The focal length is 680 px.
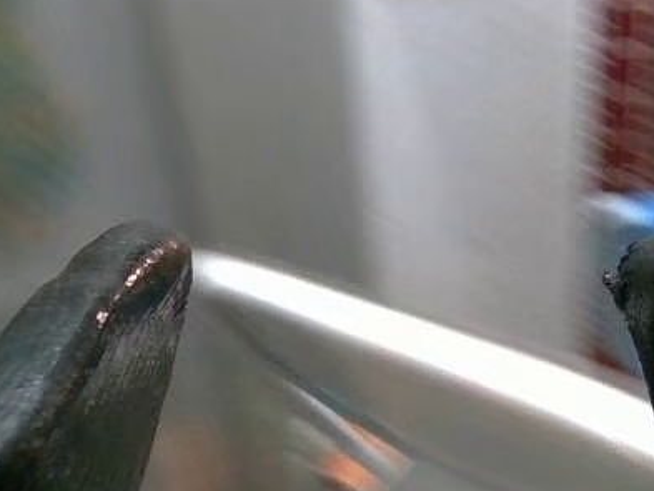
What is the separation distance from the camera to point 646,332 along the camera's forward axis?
9.0cm

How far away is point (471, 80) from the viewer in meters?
0.838

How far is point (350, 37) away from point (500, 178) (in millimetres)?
267

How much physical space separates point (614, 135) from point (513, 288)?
24.6cm

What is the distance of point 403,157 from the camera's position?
917 mm

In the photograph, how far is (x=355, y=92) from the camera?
818mm

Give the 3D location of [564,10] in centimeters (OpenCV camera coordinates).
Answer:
(28.1, -27.7, 76.7)

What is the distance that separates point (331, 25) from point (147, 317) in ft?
2.414

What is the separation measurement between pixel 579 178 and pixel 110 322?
829 mm

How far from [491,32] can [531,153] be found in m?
0.160

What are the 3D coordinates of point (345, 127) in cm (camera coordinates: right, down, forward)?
(2.3, -14.3, 80.6)

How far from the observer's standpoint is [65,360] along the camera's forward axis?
66 millimetres

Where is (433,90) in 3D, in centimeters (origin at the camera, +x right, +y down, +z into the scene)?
(14.0, -20.3, 86.5)

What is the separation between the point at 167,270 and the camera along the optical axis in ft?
0.302

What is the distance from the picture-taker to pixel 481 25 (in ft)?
2.661

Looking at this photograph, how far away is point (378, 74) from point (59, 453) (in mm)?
833

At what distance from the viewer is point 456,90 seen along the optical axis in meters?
0.852

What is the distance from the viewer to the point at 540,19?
78.0 centimetres
